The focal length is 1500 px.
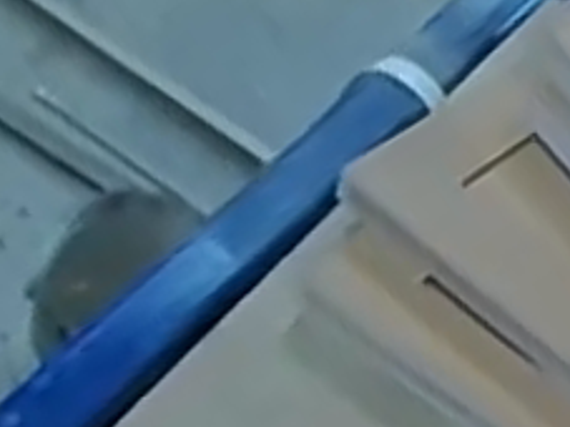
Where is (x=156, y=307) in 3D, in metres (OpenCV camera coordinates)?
(-0.063, 0.047, 0.744)

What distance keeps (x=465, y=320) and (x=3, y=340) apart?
829mm

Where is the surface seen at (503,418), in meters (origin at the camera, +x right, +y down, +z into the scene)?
(0.095, 0.090, 0.679)

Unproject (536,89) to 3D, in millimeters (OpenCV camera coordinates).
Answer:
(122, -61, 761)

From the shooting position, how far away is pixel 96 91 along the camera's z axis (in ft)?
5.508

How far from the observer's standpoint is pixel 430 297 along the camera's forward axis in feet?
2.326

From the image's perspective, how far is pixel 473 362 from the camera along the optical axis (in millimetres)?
692

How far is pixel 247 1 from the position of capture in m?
1.861

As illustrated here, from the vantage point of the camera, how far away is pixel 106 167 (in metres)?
1.610

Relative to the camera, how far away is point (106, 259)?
1.267m

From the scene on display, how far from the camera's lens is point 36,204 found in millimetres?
1562

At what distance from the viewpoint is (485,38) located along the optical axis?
95.4cm

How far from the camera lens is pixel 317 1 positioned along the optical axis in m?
1.878

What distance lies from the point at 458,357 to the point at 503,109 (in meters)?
0.141
